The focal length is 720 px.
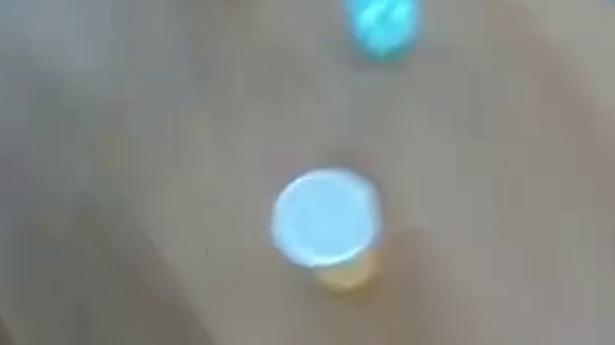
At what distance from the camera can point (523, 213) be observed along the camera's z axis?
0.251m

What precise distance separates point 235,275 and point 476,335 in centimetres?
8.6

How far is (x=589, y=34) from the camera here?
0.270m

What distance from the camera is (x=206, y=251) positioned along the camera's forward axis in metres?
0.260

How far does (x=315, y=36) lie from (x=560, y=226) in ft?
0.381

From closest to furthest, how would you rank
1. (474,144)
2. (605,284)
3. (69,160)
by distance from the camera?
(605,284) → (474,144) → (69,160)

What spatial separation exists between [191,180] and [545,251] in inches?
5.04

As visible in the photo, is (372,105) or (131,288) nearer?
(372,105)

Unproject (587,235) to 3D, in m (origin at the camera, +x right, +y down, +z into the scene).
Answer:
(0.101, 0.022, 0.246)

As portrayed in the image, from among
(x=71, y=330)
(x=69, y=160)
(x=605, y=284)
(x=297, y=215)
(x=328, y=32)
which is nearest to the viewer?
(x=297, y=215)

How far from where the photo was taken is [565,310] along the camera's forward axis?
9.39 inches

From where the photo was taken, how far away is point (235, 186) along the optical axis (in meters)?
0.266

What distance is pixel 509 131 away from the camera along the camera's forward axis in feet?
0.858

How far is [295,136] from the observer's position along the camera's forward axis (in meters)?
0.270

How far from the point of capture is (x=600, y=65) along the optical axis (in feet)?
0.871

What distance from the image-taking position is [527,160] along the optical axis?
25.7cm

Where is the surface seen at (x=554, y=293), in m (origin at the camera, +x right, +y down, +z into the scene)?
(0.087, 0.042, 0.241)

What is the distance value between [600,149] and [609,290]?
54 mm

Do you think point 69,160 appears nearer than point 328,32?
No

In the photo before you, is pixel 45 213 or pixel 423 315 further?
pixel 45 213

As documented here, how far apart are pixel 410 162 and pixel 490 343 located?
72 millimetres

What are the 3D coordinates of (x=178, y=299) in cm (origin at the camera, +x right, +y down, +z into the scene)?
(-6.8, 7.0, 40.8)

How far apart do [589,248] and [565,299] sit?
0.021 m
